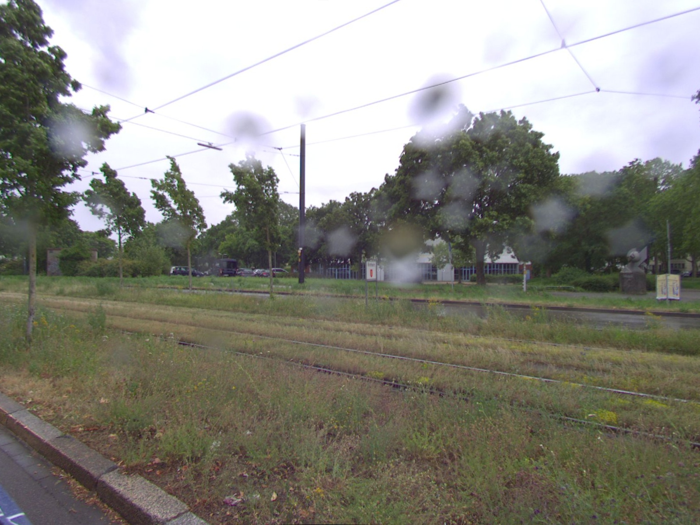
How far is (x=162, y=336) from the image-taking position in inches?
361

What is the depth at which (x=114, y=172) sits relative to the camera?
24114mm

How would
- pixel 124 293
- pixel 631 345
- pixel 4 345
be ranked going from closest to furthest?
pixel 4 345
pixel 631 345
pixel 124 293

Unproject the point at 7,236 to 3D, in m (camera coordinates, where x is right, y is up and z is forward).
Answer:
(-41.14, 3.03, 50.23)

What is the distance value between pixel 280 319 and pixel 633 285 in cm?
2885

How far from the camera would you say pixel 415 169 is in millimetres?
29895

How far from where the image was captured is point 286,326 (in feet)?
35.1

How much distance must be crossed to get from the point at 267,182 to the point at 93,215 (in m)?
12.1

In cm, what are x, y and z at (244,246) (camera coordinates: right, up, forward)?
(-1850, 278, 7544)

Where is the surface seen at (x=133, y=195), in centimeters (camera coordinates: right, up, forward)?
(-1265, 380, 2479)

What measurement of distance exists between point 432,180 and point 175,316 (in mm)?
20840

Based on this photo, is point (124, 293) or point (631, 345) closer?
point (631, 345)

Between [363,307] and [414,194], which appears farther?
[414,194]

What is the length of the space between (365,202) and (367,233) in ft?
10.9

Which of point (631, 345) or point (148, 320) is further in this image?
point (148, 320)

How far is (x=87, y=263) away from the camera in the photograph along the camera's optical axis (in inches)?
1791

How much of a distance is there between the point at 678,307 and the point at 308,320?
11734 millimetres

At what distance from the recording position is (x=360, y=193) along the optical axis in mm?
46640

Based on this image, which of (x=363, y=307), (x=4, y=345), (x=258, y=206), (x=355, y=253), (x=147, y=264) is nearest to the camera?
(x=4, y=345)

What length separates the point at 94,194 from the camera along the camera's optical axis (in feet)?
74.1

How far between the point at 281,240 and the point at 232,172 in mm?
3229

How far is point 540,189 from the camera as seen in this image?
2834 centimetres

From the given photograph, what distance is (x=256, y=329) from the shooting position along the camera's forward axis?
10.0 metres
